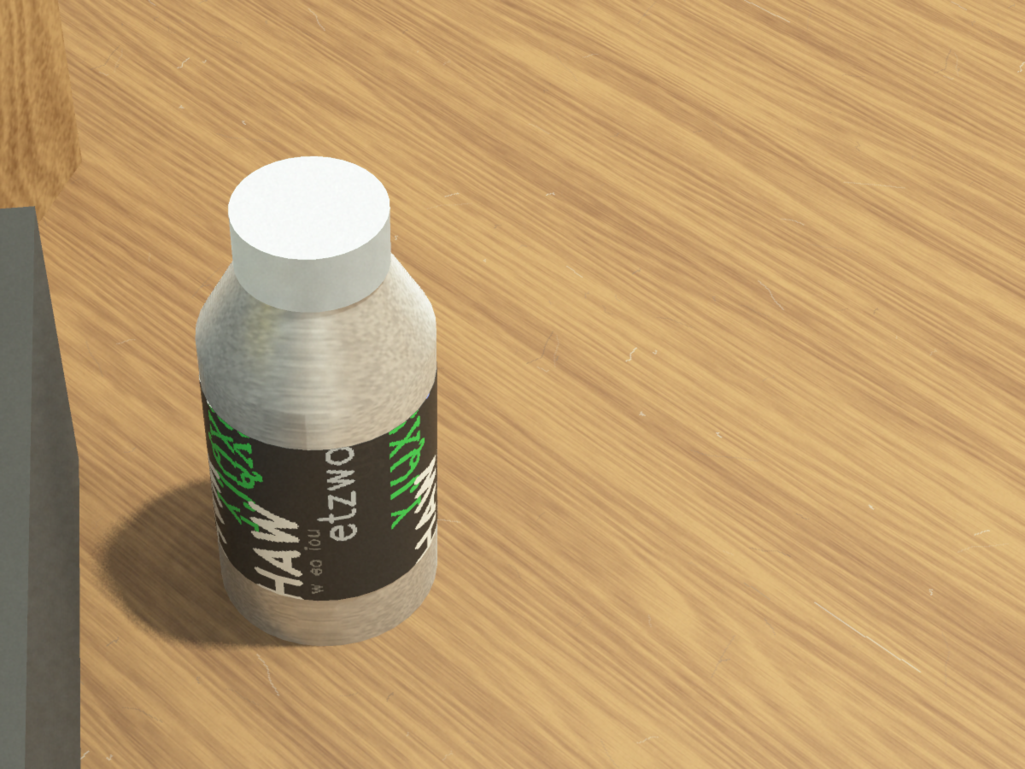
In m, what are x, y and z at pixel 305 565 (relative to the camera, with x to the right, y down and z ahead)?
(-0.042, 0.037, 0.431)

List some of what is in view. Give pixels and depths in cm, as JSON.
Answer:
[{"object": "bottle", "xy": [319, 408], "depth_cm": 40.0}]

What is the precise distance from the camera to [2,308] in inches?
16.14

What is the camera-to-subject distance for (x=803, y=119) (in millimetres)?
584

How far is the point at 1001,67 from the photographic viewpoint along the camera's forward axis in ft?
1.98

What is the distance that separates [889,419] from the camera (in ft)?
1.64

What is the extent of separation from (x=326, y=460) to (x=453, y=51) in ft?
0.73

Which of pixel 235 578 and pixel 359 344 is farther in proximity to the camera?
pixel 235 578

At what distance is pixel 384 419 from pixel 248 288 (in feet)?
0.12

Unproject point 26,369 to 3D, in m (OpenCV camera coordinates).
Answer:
(-0.091, -0.003, 0.398)

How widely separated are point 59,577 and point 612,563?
122mm

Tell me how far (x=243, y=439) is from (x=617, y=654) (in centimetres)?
9.6

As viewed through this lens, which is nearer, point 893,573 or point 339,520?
point 339,520

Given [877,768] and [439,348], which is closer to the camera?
[877,768]

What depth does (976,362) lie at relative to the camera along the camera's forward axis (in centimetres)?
51.6

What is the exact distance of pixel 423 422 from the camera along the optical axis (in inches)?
16.55

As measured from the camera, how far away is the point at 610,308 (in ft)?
1.73

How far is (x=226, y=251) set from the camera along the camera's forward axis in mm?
539
